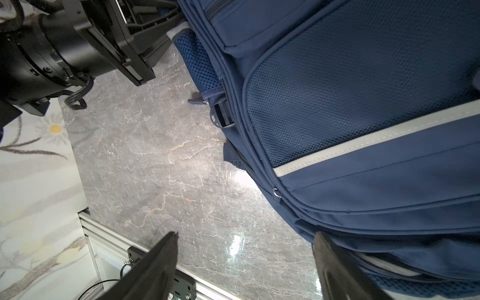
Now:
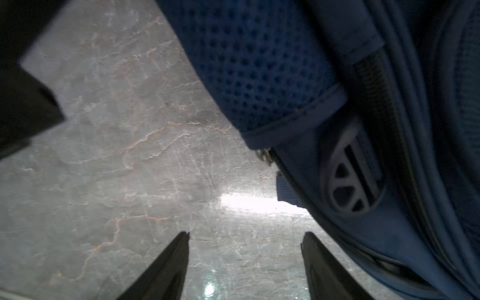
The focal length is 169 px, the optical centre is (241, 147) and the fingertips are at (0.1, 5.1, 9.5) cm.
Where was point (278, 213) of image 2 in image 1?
[272, 214]
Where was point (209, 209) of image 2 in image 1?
[223, 201]
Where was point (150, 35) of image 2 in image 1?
[186, 73]
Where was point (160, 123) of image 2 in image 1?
[192, 136]
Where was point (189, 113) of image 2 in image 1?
[212, 132]
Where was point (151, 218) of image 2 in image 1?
[185, 198]
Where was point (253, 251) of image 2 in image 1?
[253, 236]
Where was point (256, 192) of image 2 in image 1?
[257, 196]
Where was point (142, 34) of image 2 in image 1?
[180, 71]
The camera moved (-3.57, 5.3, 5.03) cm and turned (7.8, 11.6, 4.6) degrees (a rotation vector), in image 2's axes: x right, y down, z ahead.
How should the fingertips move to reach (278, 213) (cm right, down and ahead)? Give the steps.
Match in image 1: (272, 214)
Lens distortion: small
Without the rotation = (272, 214) rotated by (-7.8, -11.6, -4.6) degrees = (245, 239)
Disparity in x = 245 - 278 = -33 px
Pixels from centre = 245 - 241 = 4 px
Depth = (focal length · move right - pixels from centre · move ahead) / disparity = (169 · (-3.57) - 4 · 5.03) / (-33) = (-603.33 - 20.12) / (-33) = -623.45 / (-33) = 18.9 cm
Right of the camera ≈ 4.1 cm
Down from the camera ≈ 7.0 cm
Offset = (right, down, depth) - fingertips = (4.1, 7.0, 18.9) - (0.1, 5.1, 9.5) = (4.0, 1.9, 9.4) cm
Between the fingers? no
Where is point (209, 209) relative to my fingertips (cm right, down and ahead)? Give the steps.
Match in image 1: (223, 201)
Lens distortion: small, but non-square pixels can throw off triangulation
Depth ≈ 20.3 cm
Right of the camera ≈ -3.8 cm
Down from the camera ≈ 7.0 cm
Offset = (right, down, depth) - fingertips = (-3.8, 7.0, 20.3) - (0.1, 5.1, 9.5) = (-3.9, 1.9, 10.8) cm
Between the fingers? no
